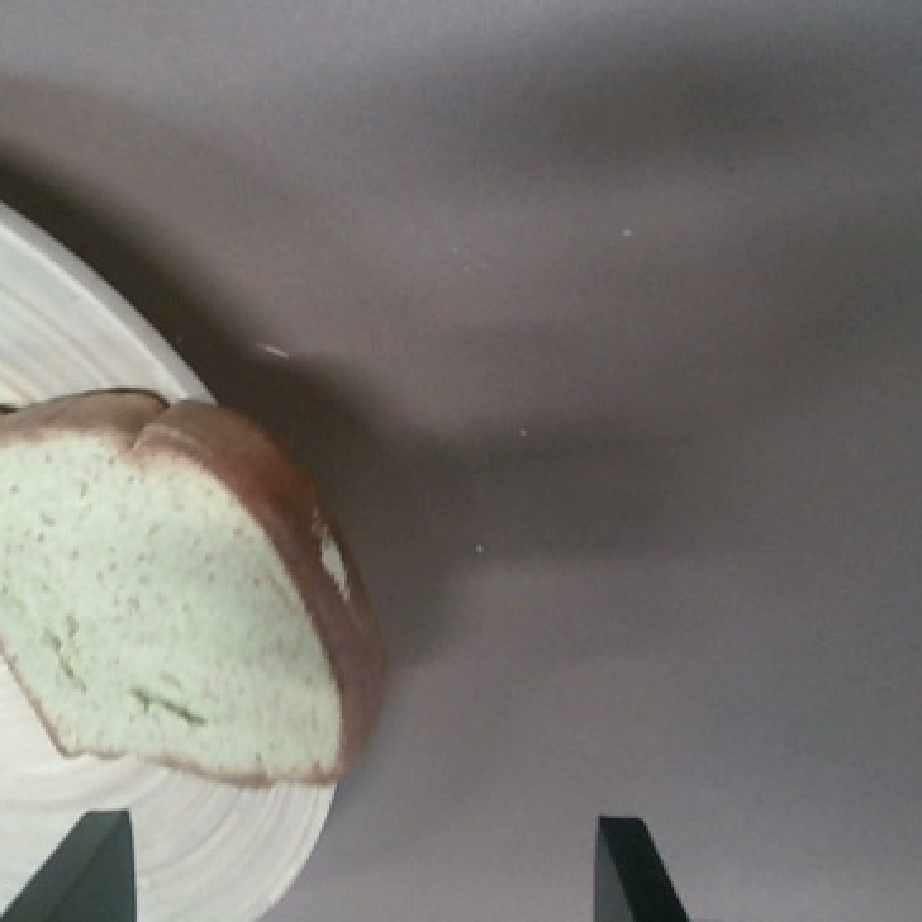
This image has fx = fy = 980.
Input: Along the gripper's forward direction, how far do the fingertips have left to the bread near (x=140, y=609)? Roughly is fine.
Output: 88 millimetres
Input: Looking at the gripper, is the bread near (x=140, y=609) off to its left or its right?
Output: left
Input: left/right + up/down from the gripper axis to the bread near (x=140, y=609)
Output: left 63 millimetres and up 22 millimetres
